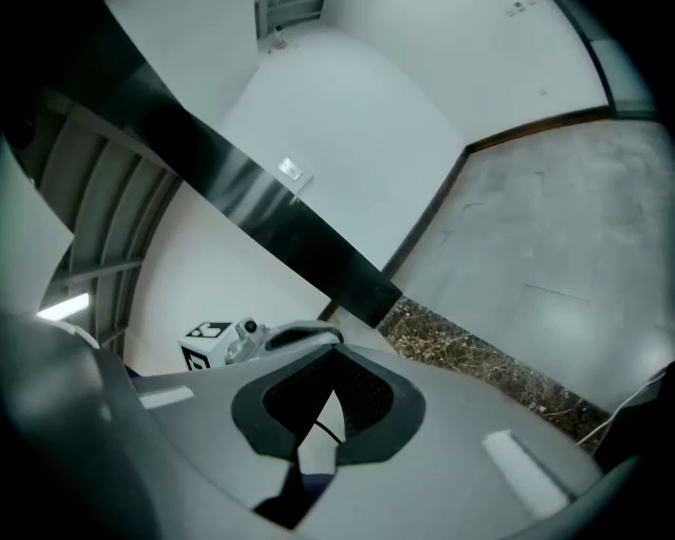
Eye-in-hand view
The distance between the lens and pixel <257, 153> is 121.8 centimeters.
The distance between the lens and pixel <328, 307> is 199.6 centimeters.
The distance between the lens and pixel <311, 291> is 186.1 centimeters.
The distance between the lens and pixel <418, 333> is 104.7 centimeters.
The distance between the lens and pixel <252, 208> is 103.2 centimeters.
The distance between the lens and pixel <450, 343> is 80.6 centimeters.
